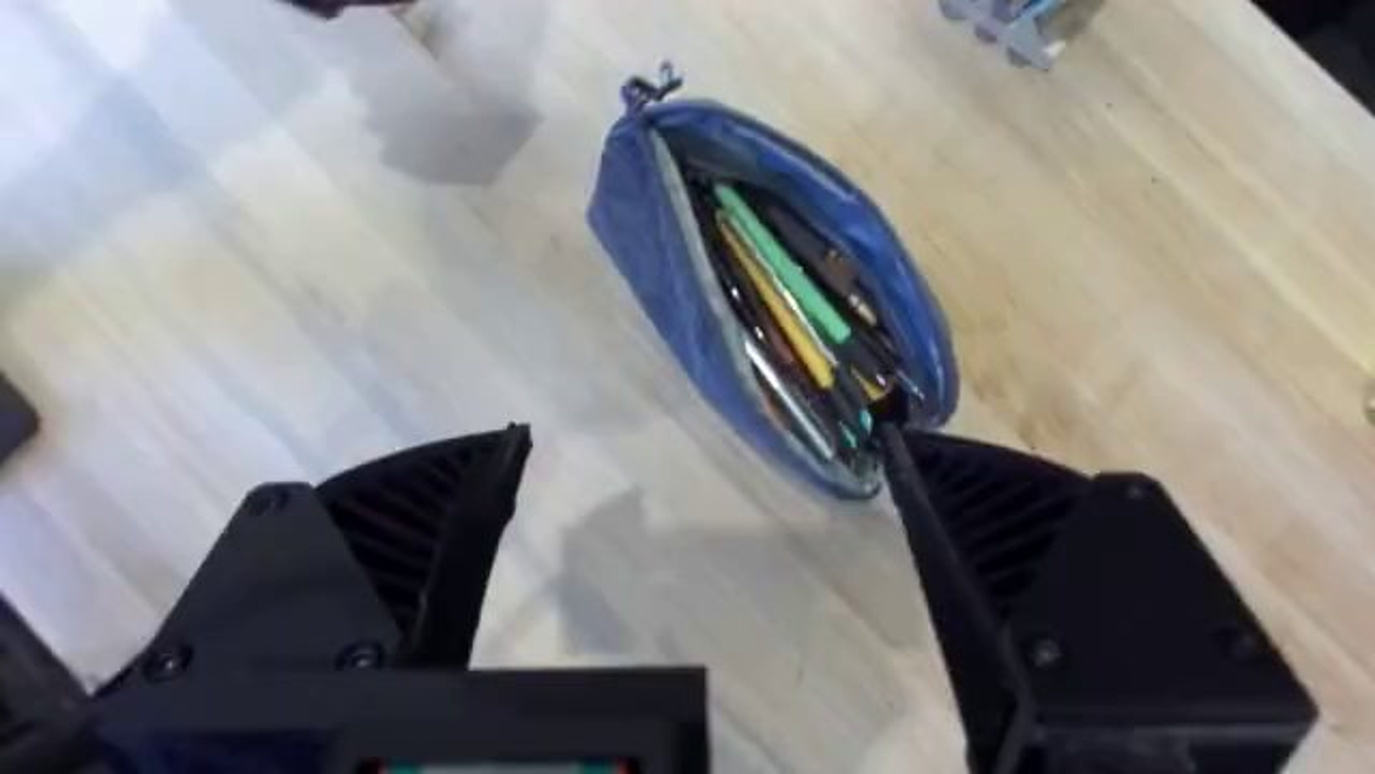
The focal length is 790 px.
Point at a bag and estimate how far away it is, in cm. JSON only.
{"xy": [643, 237], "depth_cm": 41.3}
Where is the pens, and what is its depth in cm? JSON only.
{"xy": [785, 291], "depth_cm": 41.9}
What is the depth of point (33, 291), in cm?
43.5
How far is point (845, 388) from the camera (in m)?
0.41
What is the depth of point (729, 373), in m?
0.37
